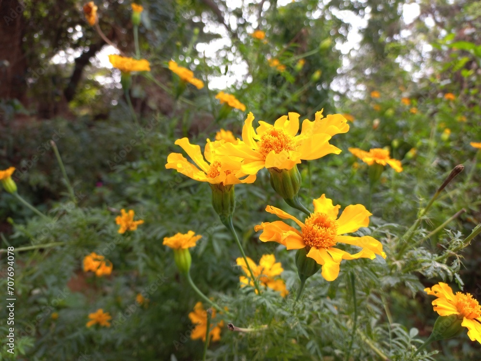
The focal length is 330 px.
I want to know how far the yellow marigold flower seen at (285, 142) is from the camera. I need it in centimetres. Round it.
approx. 13 cm
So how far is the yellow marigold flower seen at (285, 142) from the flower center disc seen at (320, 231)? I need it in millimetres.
approx. 35 mm
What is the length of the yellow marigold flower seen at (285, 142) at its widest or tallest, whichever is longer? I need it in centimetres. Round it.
approx. 5 cm
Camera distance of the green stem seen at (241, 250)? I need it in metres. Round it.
approx. 0.13 m
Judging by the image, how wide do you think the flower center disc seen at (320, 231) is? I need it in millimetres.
approx. 13 mm
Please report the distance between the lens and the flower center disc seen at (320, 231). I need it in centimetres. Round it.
approx. 12 cm
